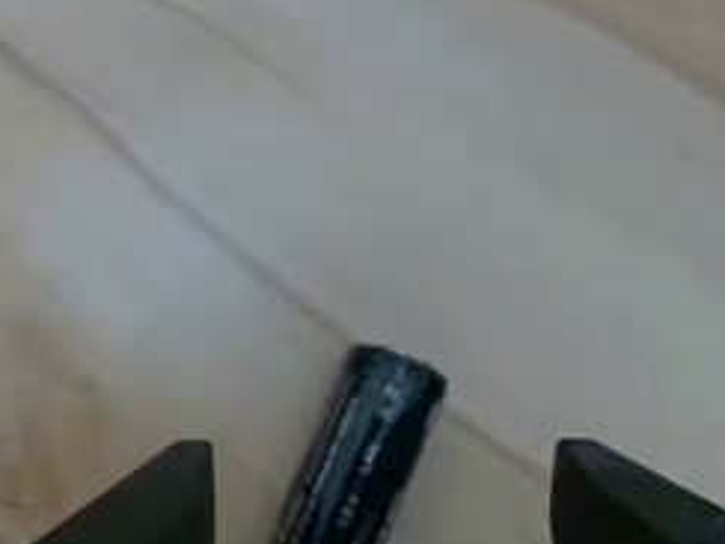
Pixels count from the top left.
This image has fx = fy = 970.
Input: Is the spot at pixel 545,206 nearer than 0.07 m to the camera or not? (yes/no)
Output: No
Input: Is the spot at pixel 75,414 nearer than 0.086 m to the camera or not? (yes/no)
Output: No
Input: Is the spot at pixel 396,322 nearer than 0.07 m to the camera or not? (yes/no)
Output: No
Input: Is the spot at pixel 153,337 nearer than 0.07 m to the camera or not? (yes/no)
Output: No
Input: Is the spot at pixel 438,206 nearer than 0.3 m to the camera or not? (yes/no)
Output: Yes
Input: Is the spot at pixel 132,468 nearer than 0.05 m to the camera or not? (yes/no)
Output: No
